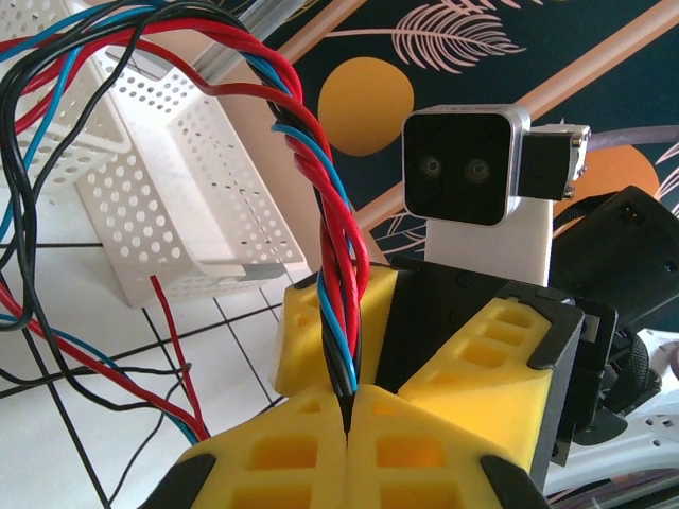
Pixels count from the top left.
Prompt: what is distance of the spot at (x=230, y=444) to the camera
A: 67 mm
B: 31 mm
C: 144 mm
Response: A

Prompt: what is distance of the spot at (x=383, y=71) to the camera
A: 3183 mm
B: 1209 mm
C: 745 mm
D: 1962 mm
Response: C

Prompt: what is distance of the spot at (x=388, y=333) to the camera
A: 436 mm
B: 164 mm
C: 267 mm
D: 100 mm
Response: B

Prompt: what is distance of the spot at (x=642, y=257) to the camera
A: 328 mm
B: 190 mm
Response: B

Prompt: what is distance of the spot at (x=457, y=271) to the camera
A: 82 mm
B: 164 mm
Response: B

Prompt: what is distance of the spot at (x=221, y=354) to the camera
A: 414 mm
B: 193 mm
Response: A

